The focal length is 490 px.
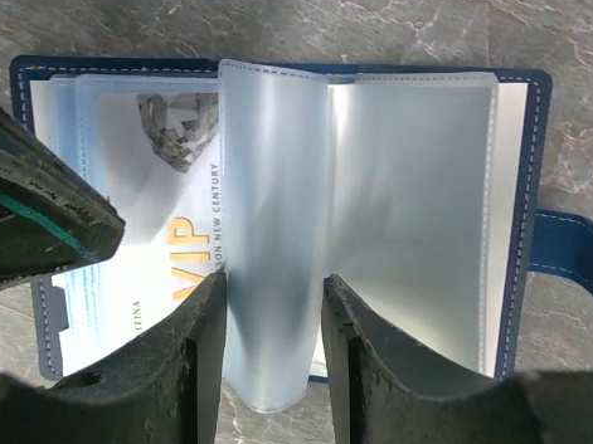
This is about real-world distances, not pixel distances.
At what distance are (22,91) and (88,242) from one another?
0.187 ft

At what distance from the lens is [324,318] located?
136mm

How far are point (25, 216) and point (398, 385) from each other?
3.04 inches

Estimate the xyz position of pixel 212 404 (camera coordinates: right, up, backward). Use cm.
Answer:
(-1.9, -4.1, -10.9)

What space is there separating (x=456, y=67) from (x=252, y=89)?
70mm

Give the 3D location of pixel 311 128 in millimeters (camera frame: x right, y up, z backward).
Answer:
(4, 24, -130)

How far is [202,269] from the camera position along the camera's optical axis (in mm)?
150

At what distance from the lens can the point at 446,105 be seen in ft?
0.402

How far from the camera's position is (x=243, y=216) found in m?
0.136

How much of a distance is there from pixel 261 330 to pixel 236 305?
0.010 m

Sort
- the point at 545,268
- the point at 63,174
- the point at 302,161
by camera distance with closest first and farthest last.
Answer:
the point at 63,174, the point at 302,161, the point at 545,268

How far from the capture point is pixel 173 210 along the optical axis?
0.145 meters

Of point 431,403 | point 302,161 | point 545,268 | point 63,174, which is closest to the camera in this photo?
point 431,403

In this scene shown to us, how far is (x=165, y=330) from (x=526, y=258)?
0.371 ft

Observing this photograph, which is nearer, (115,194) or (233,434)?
(115,194)

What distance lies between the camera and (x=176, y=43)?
0.479ft

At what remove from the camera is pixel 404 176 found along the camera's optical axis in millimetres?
138

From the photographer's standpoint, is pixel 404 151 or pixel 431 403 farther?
pixel 404 151

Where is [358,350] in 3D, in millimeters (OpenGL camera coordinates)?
(11, -24, -90)

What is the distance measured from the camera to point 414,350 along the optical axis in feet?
0.296

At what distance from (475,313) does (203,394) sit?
0.075m

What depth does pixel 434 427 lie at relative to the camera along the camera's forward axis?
4.6 cm
